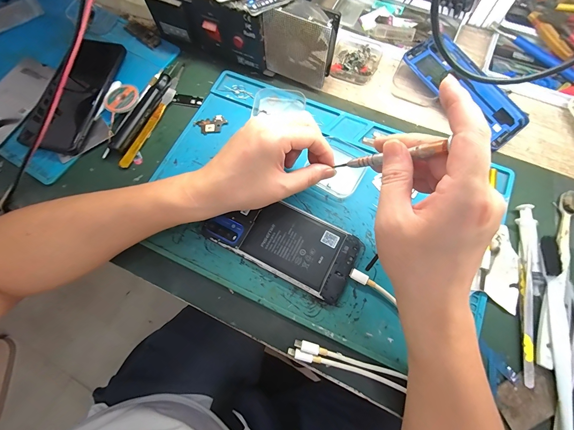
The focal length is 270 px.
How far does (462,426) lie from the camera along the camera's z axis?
176 millimetres

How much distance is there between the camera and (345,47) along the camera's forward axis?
38.0 centimetres

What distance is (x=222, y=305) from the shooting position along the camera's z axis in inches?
10.68

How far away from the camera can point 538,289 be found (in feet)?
0.853

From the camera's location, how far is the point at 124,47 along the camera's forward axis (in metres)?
0.368

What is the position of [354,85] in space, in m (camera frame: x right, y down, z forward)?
(0.090, -0.173, 0.360)

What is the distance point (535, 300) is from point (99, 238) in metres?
0.414

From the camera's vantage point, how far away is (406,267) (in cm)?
17.6

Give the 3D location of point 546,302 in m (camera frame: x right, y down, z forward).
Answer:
(0.247, 0.083, 0.256)

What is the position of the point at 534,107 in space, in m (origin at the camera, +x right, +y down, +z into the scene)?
(0.313, -0.136, 0.341)

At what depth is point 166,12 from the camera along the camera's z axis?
0.331 metres

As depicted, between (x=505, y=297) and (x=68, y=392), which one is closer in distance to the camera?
(x=505, y=297)

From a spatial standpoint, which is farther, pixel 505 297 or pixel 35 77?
pixel 35 77

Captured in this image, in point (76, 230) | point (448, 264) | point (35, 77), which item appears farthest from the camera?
point (35, 77)

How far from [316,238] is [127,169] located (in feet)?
0.793

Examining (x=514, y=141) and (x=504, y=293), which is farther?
(x=514, y=141)

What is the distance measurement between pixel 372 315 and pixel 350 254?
0.062m

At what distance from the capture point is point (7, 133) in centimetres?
33.8

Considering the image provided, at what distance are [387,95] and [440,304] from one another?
0.919 ft

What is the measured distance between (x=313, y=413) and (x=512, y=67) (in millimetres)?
601

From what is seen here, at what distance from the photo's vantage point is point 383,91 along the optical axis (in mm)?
355

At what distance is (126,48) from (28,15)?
0.177 meters

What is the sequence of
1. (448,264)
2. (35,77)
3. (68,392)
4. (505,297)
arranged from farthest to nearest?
(68,392), (35,77), (505,297), (448,264)
